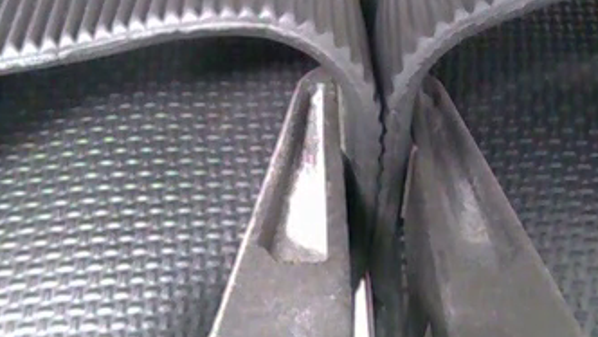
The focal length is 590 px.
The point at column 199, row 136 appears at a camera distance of 0.151 m.
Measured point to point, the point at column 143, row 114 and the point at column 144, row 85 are 0.008 m apart.
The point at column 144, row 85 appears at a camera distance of 0.152 m.
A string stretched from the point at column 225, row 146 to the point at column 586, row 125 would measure 0.094 m.
